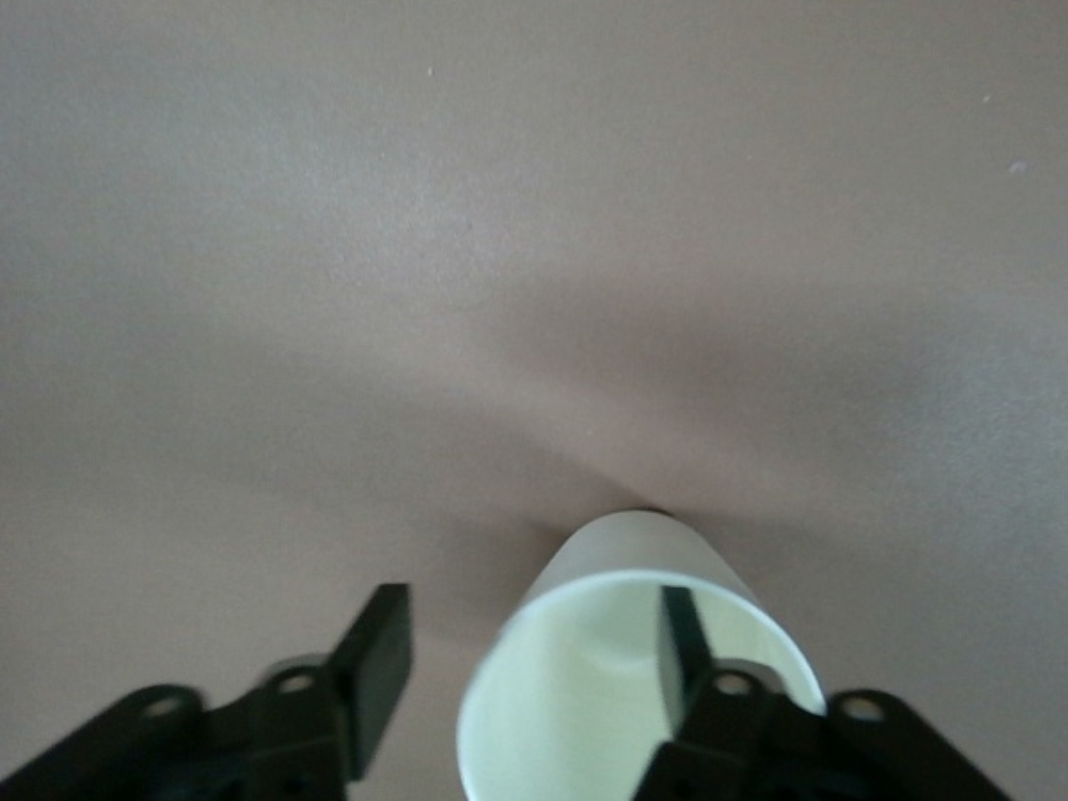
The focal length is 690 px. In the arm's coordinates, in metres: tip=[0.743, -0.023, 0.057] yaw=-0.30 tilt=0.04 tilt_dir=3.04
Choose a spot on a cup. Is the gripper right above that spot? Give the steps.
Cup: pixel (563, 721)
Where the gripper would land: (552, 553)
Gap right in the image ≈ 0.005 m
Gap up in the image ≈ -0.035 m
Image right, in the arm's axes = (cos(yaw), sin(yaw)) = (cos(-0.30), sin(-0.30)) = (0.955, -0.296)
Image up, in the arm's axes = (-sin(yaw), cos(yaw)) = (0.296, 0.955)
Move = gap right × image right + gap up × image up = 0.005 × (0.955, -0.296) + (-0.035) × (0.296, 0.955) = (-0.006, -0.035) m
Goal = tip + move = (0.743, -0.023) + (-0.006, -0.035) = (0.737, -0.058) m
Length of the move = √((-0.006)² + (-0.035)²) = 0.036 m
Lined up (within 0.02 m)? 0.036 ≥ 0.02, so no
